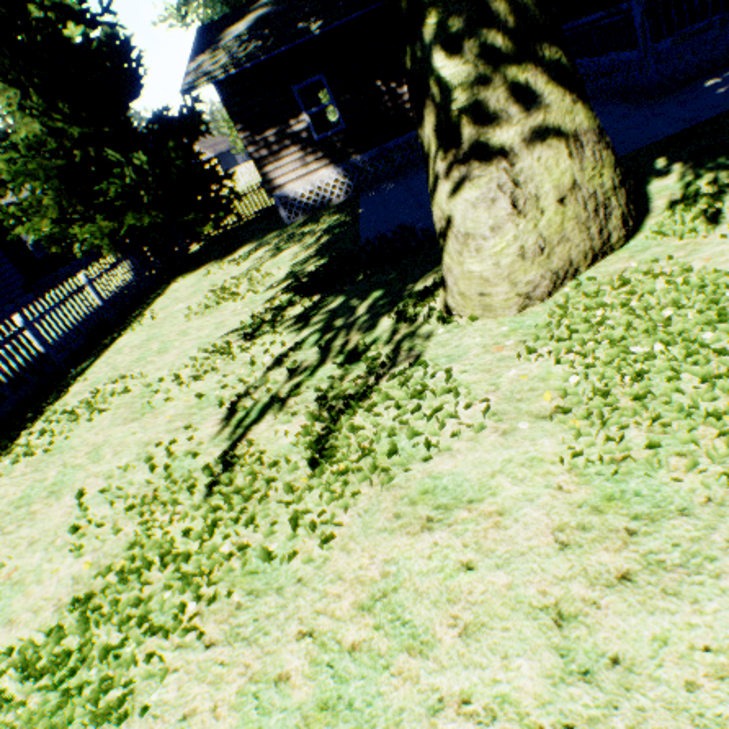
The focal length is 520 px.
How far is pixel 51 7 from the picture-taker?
15281 millimetres

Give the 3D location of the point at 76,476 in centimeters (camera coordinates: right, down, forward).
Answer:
(-358, 140, 703)

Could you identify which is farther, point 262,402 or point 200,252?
point 200,252

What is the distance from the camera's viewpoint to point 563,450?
141 inches

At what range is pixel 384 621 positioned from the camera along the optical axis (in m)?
3.10

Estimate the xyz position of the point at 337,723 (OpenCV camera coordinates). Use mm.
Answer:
(-123, 1830, 2731)

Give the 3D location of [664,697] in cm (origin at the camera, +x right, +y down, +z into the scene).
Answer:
(128, 142, 213)

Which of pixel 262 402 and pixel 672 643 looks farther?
pixel 262 402

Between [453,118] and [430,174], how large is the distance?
842 millimetres

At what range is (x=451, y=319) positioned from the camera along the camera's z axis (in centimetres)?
602

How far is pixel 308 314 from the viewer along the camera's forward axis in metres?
8.62

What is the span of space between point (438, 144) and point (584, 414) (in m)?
3.57

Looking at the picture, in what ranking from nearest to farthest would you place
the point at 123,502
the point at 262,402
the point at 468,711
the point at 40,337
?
the point at 468,711 → the point at 123,502 → the point at 262,402 → the point at 40,337

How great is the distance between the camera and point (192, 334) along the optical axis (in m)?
10.7

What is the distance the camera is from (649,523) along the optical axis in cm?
281

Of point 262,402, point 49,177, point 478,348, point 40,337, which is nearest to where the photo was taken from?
point 478,348

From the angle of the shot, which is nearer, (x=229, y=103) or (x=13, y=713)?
(x=13, y=713)

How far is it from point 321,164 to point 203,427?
1237 cm

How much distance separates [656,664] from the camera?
2238mm

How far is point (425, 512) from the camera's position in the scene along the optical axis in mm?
3688

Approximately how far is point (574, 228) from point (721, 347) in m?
2.35

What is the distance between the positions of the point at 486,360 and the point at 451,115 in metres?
2.60

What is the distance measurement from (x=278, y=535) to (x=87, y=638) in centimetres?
153
